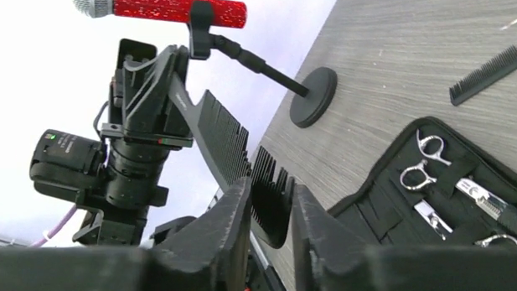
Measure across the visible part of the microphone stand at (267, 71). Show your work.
True size ≈ 23.5 cm
Edge pixels: (189, 29), (329, 105)
Apparent size = sqrt((329 - 189)^2 + (105 - 29)^2) = 159 px
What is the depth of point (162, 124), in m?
0.32
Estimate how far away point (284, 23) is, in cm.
76.0
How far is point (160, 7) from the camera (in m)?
0.49
